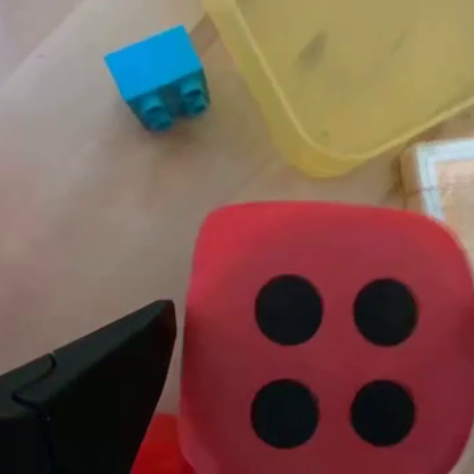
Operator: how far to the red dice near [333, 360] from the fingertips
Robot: 0.017m
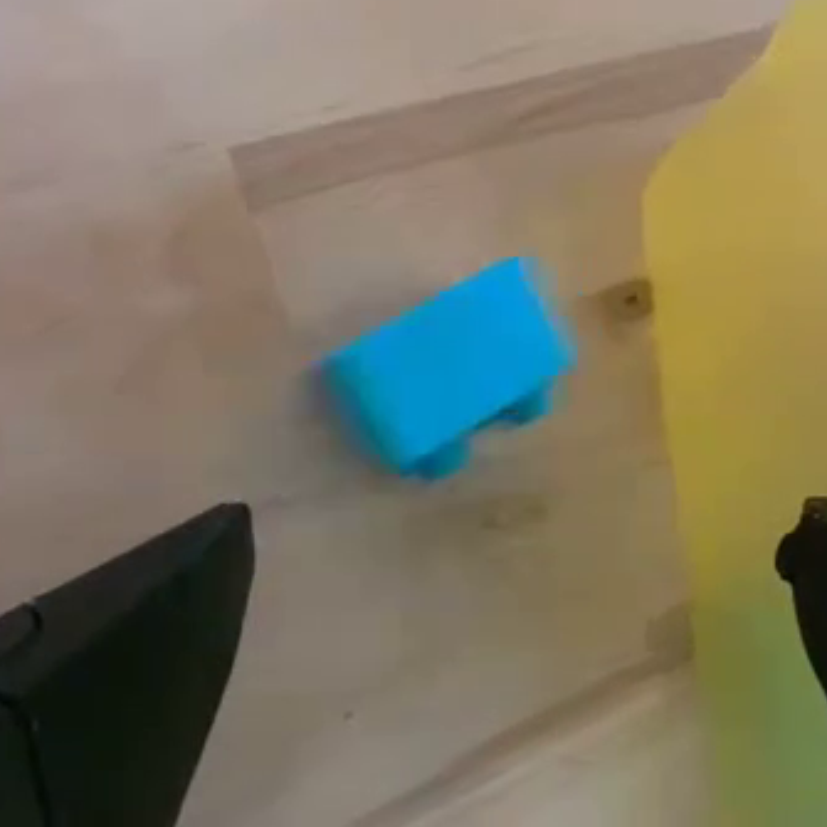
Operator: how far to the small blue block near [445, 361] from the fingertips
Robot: 0.026m
